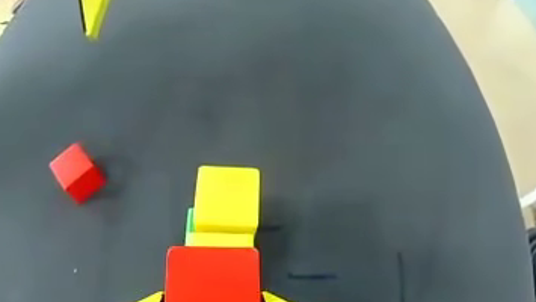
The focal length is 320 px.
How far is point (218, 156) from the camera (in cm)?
26.3
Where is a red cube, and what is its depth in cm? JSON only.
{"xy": [74, 169], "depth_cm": 22.6}
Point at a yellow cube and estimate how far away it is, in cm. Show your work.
Position in the image: (225, 192)
Opposite edges: (195, 198), (259, 202)
Apparent size = sqrt((259 - 195)^2 + (202 - 198)^2) = 64 px
Actual size ≈ 3.0 cm
Depth = focal length * actual size / apparent size = 320 * 3.0 / 64 = 15.0 cm
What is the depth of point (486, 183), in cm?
24.9
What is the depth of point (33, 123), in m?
0.282
